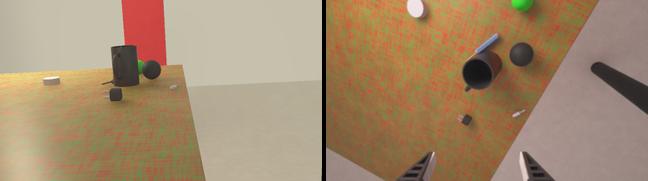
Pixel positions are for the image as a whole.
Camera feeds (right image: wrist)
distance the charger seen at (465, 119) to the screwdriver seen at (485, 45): 23 centimetres
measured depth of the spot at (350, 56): 56 centimetres
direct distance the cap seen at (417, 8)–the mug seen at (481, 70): 23 centimetres
